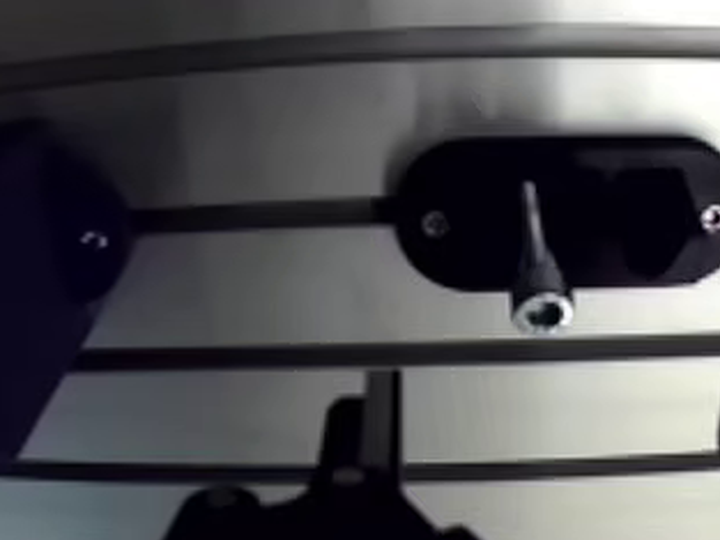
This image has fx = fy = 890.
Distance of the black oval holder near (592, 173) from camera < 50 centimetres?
Yes.
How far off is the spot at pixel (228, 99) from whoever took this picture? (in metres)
0.250 metres.
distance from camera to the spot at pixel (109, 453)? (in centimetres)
31.3 centimetres.
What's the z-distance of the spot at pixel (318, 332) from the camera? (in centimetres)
28.2 centimetres.
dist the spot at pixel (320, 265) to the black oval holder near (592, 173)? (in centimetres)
8.7 centimetres.
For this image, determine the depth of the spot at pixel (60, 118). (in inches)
10.1 inches.
